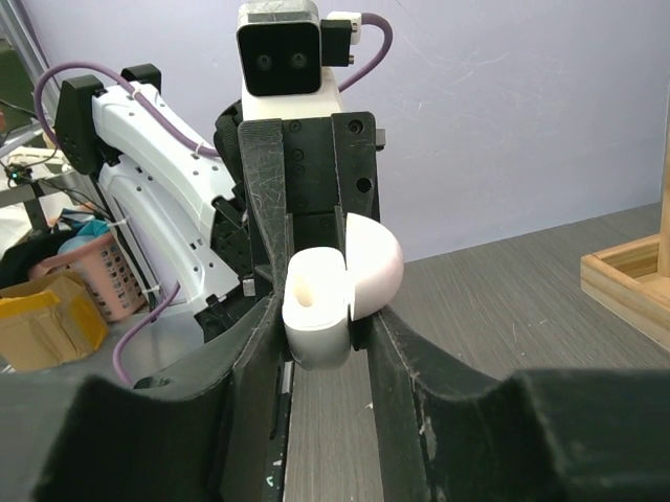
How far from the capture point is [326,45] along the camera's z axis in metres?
0.213

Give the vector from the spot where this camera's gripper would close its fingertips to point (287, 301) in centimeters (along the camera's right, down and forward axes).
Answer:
(-1.1, -0.3, -1.9)

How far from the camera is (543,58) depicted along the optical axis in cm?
66.2

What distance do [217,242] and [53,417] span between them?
1.106ft

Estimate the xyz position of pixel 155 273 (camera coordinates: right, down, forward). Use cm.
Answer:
(-34.6, 3.5, 81.5)

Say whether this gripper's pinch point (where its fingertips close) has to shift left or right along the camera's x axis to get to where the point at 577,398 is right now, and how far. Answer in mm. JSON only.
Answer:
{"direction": "right", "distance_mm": 22}

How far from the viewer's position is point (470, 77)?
0.673m

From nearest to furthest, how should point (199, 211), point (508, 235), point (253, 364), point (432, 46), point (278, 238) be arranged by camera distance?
point (253, 364)
point (278, 238)
point (199, 211)
point (432, 46)
point (508, 235)

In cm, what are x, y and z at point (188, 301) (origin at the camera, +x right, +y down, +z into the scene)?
(-16.1, 5.3, 47.1)

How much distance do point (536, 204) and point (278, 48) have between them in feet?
2.286

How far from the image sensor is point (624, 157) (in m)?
0.733

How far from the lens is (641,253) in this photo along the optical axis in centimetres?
52.6

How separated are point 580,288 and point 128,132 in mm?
587

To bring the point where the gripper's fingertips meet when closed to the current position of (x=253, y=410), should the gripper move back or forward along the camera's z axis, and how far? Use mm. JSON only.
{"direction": "back", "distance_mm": 50}

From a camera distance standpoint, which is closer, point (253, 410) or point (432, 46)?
point (253, 410)

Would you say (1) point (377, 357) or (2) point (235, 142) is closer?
(1) point (377, 357)

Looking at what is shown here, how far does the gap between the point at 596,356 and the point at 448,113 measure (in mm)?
439

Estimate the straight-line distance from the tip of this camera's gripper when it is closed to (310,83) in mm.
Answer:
133

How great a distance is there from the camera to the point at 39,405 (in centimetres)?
3.3

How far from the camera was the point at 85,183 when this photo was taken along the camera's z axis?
72.8cm

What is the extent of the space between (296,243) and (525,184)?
0.661m

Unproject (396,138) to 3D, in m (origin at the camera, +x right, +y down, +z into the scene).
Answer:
(0.116, -0.203, 0.711)

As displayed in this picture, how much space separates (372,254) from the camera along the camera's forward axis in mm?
122

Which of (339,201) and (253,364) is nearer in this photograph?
(253,364)

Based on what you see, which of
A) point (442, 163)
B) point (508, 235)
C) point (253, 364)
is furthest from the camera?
point (508, 235)

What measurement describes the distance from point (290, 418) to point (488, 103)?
586 millimetres

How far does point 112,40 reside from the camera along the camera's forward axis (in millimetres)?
627
